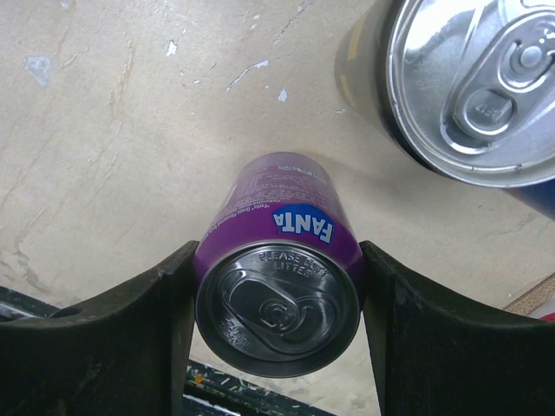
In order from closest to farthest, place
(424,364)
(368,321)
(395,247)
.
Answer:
(424,364), (368,321), (395,247)

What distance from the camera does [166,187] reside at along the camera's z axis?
0.770ft

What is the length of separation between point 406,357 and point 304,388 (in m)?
0.245

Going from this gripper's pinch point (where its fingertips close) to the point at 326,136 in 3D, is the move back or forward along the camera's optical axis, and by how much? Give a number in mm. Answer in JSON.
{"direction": "forward", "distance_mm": 67}

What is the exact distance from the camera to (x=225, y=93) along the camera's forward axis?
0.210 m

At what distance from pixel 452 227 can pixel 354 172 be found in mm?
81

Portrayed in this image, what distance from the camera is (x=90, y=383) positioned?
0.062 meters

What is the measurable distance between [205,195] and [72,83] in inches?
4.22

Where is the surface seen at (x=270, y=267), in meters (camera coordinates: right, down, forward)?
(-0.004, 0.017, 0.106)

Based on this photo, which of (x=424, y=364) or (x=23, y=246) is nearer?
(x=424, y=364)

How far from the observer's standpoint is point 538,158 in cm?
7.3

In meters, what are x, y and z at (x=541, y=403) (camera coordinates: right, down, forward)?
(0.036, 0.027, 0.047)

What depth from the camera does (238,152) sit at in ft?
0.733

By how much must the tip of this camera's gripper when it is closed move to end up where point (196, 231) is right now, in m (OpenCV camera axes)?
(-0.062, -0.002, 0.097)

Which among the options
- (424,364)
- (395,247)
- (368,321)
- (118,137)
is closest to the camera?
(424,364)

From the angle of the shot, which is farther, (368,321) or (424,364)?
(368,321)

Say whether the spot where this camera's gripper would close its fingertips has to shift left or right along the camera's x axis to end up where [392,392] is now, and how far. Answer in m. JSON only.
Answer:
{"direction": "right", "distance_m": 0.033}

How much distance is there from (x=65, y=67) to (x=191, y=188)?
0.106 meters

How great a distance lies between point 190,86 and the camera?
0.209m

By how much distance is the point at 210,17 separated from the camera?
19.4cm

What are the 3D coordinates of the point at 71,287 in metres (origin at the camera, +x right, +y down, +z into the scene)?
(-0.170, 0.060, 0.270)

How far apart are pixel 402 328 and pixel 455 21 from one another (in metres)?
0.072

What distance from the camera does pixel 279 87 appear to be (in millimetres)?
207

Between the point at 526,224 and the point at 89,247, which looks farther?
the point at 89,247

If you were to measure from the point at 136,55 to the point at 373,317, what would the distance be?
0.647ft

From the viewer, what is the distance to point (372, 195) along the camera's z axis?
9.09 inches

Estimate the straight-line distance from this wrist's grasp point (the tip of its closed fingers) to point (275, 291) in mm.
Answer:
42
